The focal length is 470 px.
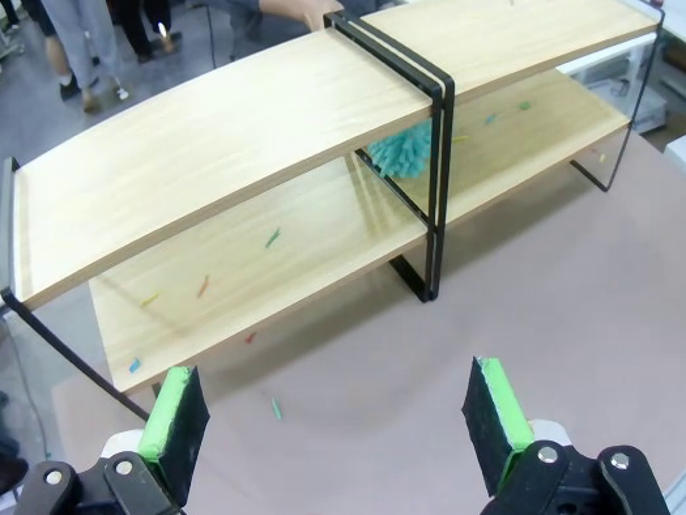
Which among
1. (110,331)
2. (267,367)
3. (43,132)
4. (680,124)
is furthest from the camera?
(43,132)

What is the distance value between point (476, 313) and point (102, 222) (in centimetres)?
50.2

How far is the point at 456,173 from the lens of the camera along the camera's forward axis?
0.602 metres

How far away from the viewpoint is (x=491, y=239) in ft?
2.384

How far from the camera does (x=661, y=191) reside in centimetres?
75.1

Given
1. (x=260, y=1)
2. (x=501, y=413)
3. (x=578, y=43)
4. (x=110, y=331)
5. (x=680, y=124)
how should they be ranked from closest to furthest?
(x=501, y=413) < (x=578, y=43) < (x=110, y=331) < (x=260, y=1) < (x=680, y=124)

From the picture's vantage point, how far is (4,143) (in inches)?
93.69

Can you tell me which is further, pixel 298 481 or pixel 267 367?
pixel 267 367

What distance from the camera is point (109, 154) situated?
0.418m

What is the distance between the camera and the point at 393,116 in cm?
39.9

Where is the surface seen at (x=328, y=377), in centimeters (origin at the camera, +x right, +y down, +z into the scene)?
(-1.9, 16.1, 62.5)

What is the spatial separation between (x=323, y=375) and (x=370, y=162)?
0.294 m

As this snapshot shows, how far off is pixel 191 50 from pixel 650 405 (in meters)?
2.882

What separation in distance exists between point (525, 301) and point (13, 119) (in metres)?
3.231

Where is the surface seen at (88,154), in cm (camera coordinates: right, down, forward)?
(-25.7, -10.3, 42.4)

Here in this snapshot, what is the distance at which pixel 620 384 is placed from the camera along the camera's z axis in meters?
0.566

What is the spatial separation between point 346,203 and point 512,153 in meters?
0.241

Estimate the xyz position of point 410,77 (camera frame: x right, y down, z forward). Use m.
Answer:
(0.064, -0.167, 0.418)

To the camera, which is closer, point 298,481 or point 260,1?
point 298,481

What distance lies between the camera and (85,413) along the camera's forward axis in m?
0.608

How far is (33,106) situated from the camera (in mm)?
2580

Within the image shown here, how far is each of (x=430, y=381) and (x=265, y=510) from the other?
0.270m

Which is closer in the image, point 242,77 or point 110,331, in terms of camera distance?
point 242,77
